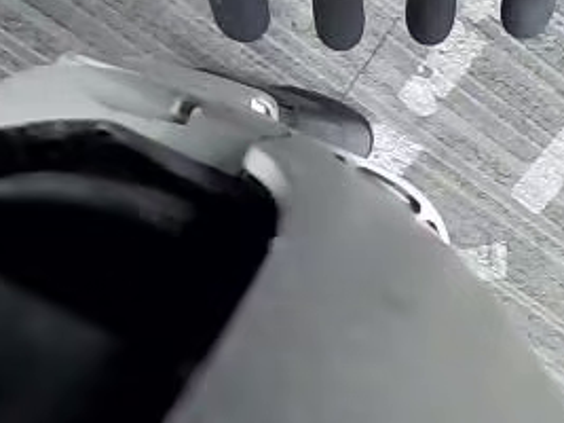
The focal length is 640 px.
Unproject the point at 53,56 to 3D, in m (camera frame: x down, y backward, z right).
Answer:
(-0.148, -0.639, -0.206)

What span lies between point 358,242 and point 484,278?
0.59 m

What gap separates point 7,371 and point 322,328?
3.3 centimetres

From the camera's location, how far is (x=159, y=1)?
24.01 inches

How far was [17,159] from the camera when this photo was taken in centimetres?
11.9

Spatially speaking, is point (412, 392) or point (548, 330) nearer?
point (412, 392)

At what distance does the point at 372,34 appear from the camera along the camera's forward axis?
585 millimetres

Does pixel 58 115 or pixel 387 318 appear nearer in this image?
pixel 387 318

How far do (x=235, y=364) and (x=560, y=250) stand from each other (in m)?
0.63

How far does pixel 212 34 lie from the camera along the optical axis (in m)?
0.61

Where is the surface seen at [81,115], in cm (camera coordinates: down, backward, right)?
(-3.0, -20.4, -5.8)

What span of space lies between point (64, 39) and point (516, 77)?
16.74 inches

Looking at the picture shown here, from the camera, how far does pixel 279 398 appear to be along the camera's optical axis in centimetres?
7.2

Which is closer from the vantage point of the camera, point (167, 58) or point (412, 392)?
point (412, 392)

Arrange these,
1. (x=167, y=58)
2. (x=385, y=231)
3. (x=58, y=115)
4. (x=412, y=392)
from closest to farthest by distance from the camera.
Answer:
1. (x=412, y=392)
2. (x=385, y=231)
3. (x=58, y=115)
4. (x=167, y=58)

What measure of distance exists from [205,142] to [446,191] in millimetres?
505

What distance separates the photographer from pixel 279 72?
0.61m

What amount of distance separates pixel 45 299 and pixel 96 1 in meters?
0.59

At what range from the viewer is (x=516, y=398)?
0.303 ft

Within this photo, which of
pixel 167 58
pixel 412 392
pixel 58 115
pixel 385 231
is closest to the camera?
pixel 412 392

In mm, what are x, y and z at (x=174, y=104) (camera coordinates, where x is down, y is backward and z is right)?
(-36, -218, -34)

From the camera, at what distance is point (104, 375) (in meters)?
0.08

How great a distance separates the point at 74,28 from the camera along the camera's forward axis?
62.6cm
